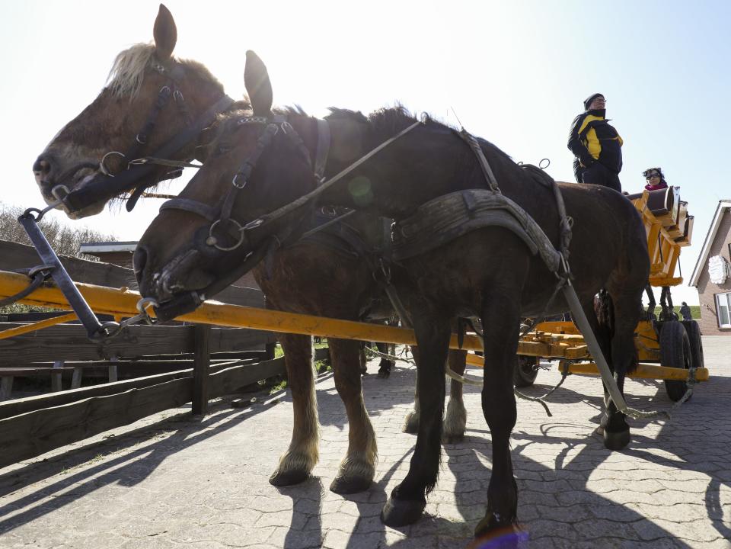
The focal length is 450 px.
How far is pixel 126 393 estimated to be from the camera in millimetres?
3969

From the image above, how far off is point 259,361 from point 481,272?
5.85 meters

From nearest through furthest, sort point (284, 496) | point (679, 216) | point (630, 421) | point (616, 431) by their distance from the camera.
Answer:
point (284, 496)
point (616, 431)
point (630, 421)
point (679, 216)

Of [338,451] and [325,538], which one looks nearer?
[325,538]

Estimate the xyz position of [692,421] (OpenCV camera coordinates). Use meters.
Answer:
(3.07, 1.38, 4.22)

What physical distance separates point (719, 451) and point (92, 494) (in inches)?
167

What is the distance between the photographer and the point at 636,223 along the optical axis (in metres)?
3.55

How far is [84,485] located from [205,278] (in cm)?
216

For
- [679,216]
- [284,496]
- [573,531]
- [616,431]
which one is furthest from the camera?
[679,216]

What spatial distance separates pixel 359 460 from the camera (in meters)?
2.83

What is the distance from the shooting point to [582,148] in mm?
4914

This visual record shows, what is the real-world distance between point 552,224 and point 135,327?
4.33 meters

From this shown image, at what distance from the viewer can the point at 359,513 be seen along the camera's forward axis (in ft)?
7.90

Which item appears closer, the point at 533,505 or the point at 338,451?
the point at 533,505

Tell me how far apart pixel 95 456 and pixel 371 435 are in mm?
2294

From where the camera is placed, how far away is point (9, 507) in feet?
8.32

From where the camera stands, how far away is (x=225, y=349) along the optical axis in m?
6.46

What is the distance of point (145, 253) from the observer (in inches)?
65.7

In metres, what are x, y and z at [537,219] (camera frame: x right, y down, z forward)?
(0.96, -0.31, 2.52)

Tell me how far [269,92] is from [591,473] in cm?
291

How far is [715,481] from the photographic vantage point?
262 cm

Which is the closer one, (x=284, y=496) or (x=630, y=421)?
(x=284, y=496)

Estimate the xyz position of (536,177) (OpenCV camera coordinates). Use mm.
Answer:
(1052, -598, 2764)
